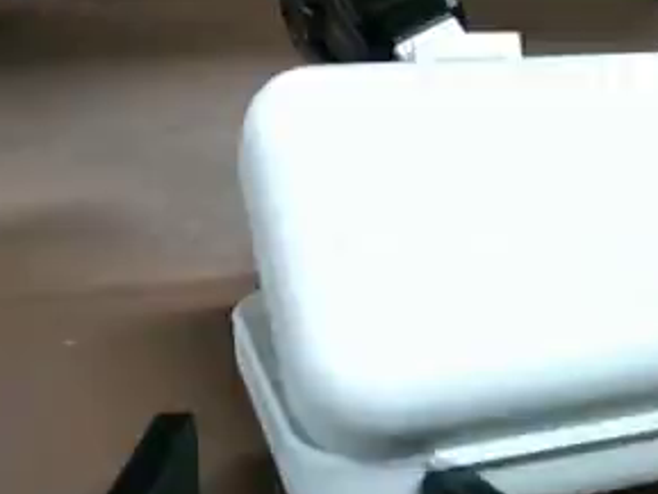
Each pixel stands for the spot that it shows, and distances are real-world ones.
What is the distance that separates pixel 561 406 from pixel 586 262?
2.4 cm

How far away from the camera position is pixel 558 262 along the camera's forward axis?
14.6 centimetres

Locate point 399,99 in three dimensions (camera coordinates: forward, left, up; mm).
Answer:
(161, -13, 27)

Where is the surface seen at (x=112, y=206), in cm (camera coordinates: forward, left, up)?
(29.0, 7.0, 1.4)

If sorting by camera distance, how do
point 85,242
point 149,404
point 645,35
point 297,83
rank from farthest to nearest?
point 645,35, point 85,242, point 149,404, point 297,83

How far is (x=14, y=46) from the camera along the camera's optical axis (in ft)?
1.628

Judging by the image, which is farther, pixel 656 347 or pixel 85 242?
pixel 85 242

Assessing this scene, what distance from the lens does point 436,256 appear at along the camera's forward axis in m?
0.144

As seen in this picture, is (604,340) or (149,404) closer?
(604,340)

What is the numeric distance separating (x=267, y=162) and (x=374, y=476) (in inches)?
2.19

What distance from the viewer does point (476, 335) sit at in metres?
0.137

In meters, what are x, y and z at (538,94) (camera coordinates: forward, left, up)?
(0.166, -0.040, 0.029)

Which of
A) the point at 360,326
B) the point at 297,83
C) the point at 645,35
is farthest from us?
the point at 645,35

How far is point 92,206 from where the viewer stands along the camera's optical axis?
29.0cm

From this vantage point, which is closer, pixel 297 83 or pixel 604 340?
pixel 604 340

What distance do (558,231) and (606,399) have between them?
0.094 ft

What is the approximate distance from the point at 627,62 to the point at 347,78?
5.9 centimetres

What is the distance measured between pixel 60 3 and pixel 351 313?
555mm

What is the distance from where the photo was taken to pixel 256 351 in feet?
0.557

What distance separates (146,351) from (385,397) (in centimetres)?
9.6

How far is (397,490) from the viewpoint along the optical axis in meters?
0.140

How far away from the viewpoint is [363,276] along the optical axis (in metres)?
0.141

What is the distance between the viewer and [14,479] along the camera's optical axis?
0.172 m
